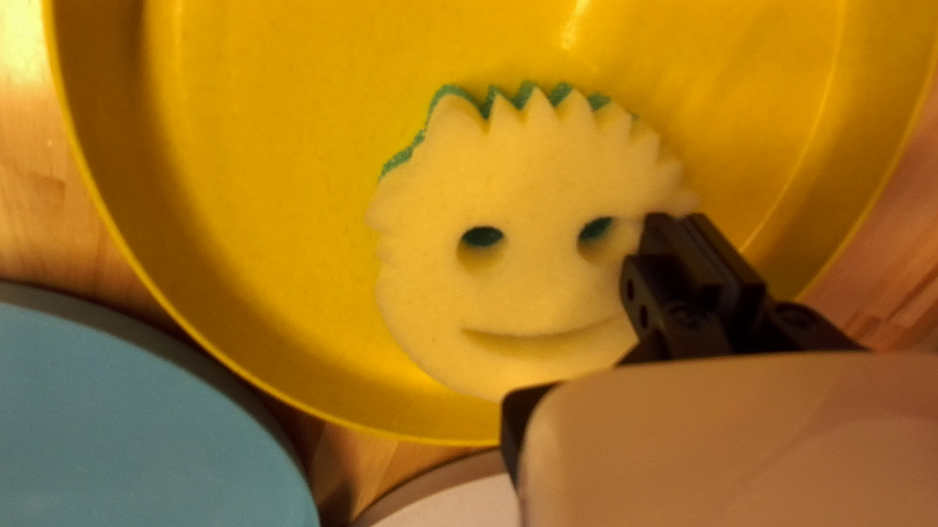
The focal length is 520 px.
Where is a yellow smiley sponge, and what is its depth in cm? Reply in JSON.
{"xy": [522, 187], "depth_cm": 14.5}
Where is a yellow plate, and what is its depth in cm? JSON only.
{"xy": [245, 101], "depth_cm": 15.9}
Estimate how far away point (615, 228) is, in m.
0.160
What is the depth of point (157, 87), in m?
0.153
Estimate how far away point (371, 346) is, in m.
0.211
